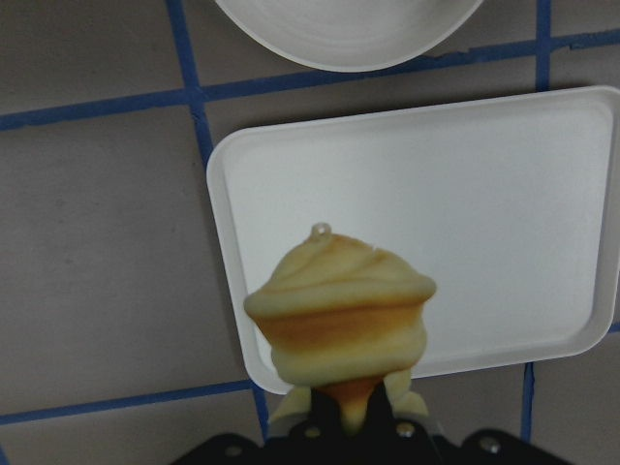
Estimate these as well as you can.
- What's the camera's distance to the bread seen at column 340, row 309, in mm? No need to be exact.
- 130 mm.
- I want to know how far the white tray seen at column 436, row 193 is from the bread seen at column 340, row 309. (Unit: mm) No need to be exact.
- 229 mm.
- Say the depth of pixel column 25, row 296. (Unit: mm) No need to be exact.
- 348 mm.
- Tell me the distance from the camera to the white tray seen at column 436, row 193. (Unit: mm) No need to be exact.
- 337 mm.
